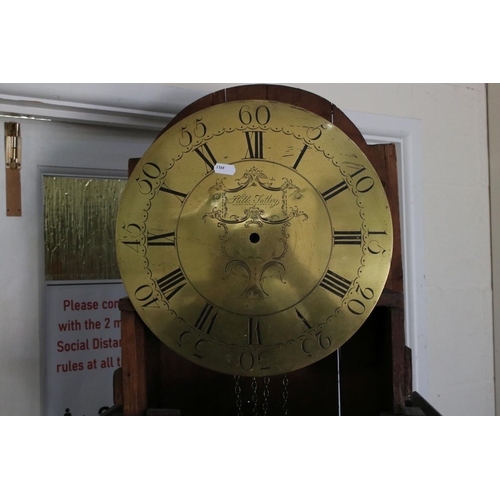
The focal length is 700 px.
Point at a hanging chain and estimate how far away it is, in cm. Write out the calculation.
Position in the image: (285, 394)
Edge pixels: (285, 373), (285, 414)
Span in pixels = 414 − 373 = 41 px
True span ≈ 6.2 cm
Depth = focal length × true span / span in pixels = 700 × 6.2 / 41 = 105.9 cm
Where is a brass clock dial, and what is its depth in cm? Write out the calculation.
Position in the image: (254, 238)
Edge pixels: (130, 178), (378, 296)
Span in pixels = √((378 − 130)² + (296 − 178)²) = 275 px
True span ≈ 34.7 cm
Depth = focal length × true span / span in pixels = 700 × 34.7 / 275 = 88.3 cm
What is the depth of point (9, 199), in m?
1.066
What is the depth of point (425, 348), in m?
1.262
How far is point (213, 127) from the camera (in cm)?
88.6
